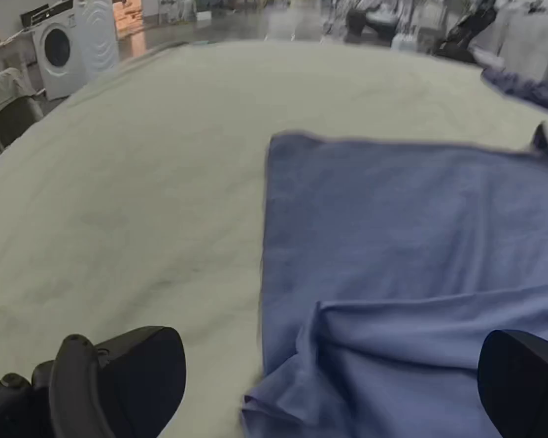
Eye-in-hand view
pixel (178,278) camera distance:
8.1 inches
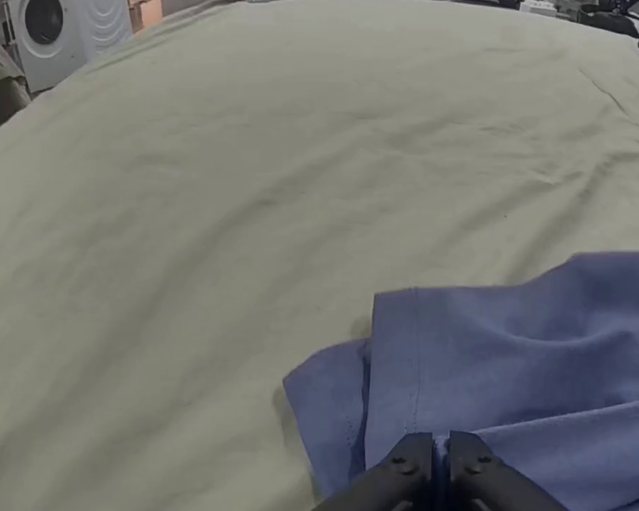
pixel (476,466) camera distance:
3.1 inches
